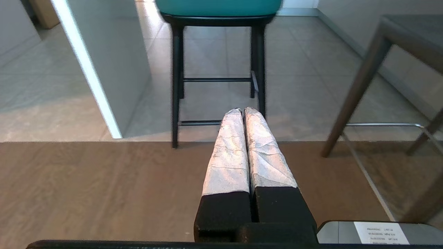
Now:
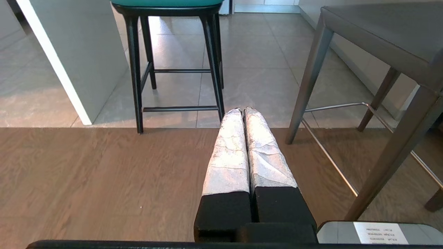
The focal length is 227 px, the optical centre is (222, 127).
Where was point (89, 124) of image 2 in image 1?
[119, 138]
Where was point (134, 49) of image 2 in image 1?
[177, 61]
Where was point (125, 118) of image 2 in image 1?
[155, 131]
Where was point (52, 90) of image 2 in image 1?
[75, 100]
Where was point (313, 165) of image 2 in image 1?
[364, 183]
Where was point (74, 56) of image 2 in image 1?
[107, 67]
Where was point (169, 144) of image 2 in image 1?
[207, 160]
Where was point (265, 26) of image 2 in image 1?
[285, 30]
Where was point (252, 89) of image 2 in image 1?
[284, 98]
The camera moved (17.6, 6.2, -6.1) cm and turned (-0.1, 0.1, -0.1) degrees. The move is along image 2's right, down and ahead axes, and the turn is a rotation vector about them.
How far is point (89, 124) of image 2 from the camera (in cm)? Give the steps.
Same point in image 1: (119, 138)
Lens distortion: small
With the camera's turn undone = (119, 138) rotated by (0.1, -0.1, 0.1) degrees = (119, 137)
Shift in x = 119 - 89 = 30 px
Pixels from centre = 119 - 222 = -103 px
Depth = (focal length × move right - pixels from centre × move ahead) / shift = (227 × 17.6 - (-103) × (-6.1)) / 30 = (3995.2 - 628.3) / 30 = 3366.9 / 30 = 112.2 cm
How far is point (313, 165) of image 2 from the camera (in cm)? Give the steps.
Same point in image 1: (364, 183)
Lens distortion: small
With the camera's turn undone = (364, 183) rotated by (0.1, -0.1, 0.1) degrees = (363, 183)
Shift in x = 363 - 313 = 50 px
Pixels from centre = 363 - 222 = 141 px
Depth = (focal length × move right - pixels from centre × move ahead) / shift = (227 × 17.6 - 141 × (-6.1)) / 50 = (3995.2 - (-860.1)) / 50 = 4855.3 / 50 = 97.1 cm
